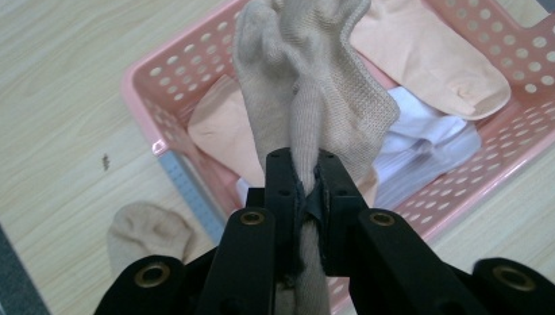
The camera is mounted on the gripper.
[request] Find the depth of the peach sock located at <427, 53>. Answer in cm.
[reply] 28 cm.
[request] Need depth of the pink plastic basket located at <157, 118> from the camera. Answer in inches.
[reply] 8 in.
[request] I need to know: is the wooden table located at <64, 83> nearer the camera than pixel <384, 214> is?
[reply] No.
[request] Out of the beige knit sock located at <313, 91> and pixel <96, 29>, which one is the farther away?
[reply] Pixel <96, 29>.
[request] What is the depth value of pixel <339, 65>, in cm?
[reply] 13 cm.
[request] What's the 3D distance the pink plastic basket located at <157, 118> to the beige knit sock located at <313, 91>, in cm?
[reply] 13 cm.
